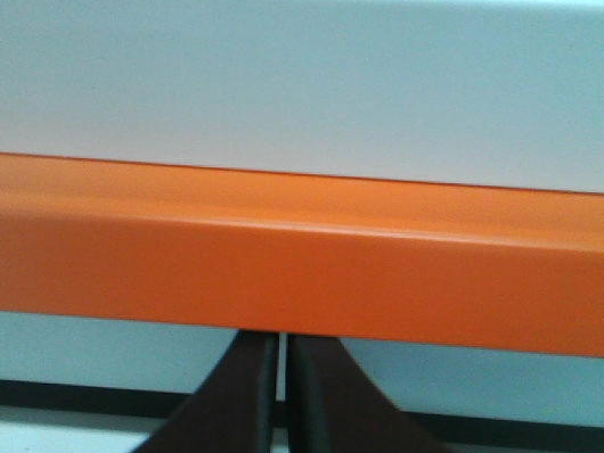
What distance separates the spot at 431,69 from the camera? 0.105 m
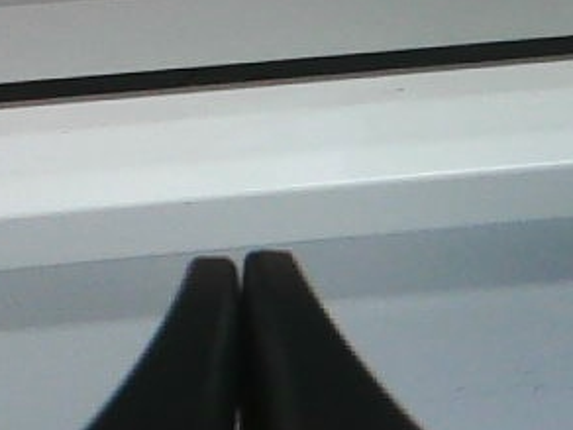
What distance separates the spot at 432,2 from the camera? 0.320 m
